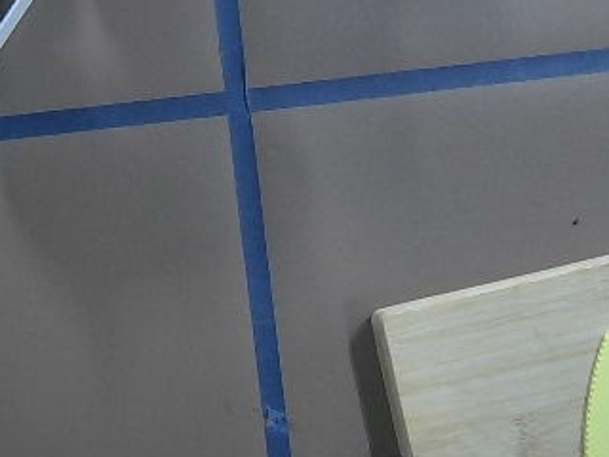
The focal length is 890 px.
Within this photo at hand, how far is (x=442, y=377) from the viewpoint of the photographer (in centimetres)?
36.6

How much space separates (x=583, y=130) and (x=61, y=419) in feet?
0.825

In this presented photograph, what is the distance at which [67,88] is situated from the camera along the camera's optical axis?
36.5 centimetres

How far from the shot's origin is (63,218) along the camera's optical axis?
0.361 m

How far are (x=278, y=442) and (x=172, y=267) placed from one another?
8.6 cm

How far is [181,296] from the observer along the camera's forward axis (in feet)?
1.198

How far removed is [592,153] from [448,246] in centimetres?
7.4

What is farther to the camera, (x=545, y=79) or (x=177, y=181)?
(x=545, y=79)

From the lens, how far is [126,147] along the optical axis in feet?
1.203

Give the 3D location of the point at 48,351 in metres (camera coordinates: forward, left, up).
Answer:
(0.355, 0.106, -0.051)

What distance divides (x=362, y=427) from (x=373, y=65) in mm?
152

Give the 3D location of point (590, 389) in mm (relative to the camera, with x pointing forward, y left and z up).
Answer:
(373, -116, -66)

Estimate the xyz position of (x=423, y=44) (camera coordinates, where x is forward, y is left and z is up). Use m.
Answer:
(0.388, -0.049, 0.077)

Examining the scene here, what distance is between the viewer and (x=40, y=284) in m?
0.357

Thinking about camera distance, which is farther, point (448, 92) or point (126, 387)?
point (448, 92)

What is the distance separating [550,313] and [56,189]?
8.26 inches

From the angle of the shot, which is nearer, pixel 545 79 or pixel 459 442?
pixel 459 442

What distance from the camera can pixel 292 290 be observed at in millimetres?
372

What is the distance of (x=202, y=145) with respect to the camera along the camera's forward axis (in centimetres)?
37.2

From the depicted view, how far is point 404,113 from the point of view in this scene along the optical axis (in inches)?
15.15

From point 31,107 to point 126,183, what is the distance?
0.050 metres
